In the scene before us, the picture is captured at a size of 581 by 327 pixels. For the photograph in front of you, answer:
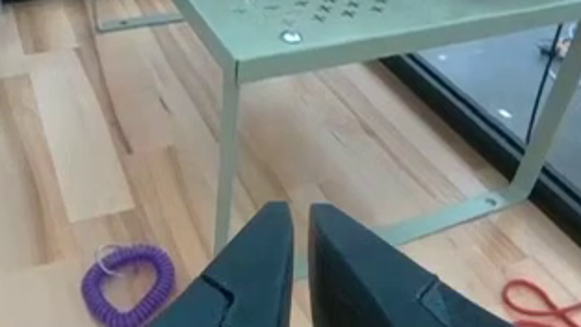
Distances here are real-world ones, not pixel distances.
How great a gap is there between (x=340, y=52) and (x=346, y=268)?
186mm

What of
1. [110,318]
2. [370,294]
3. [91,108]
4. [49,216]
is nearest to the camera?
[370,294]

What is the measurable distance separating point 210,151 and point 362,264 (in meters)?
0.352

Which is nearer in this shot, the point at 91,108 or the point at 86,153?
the point at 86,153

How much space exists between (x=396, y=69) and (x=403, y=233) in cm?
18.8

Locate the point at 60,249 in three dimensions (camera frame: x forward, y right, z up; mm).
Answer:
(344, -134, -50)

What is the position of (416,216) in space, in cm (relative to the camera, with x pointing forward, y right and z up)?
(40.0, 8.1, -3.4)

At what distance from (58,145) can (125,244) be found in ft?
0.347

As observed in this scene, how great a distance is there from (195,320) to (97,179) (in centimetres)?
34.7

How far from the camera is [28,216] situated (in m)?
0.359

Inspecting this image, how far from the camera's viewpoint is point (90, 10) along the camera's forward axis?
550mm

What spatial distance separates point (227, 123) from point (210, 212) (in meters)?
0.128

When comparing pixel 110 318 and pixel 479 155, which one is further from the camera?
pixel 479 155

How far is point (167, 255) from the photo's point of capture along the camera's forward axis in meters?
0.341

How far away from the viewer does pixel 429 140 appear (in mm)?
464

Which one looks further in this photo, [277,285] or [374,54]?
[374,54]

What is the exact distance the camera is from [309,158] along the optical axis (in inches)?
16.96

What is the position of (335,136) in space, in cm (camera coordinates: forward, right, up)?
(45.5, 3.3, 2.1)

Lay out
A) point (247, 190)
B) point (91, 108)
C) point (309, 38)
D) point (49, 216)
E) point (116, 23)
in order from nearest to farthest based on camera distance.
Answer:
point (309, 38)
point (49, 216)
point (247, 190)
point (91, 108)
point (116, 23)

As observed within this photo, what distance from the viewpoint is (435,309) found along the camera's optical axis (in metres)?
0.069

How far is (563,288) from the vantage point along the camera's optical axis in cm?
36.8

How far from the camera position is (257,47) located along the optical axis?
245mm

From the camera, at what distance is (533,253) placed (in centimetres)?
38.8
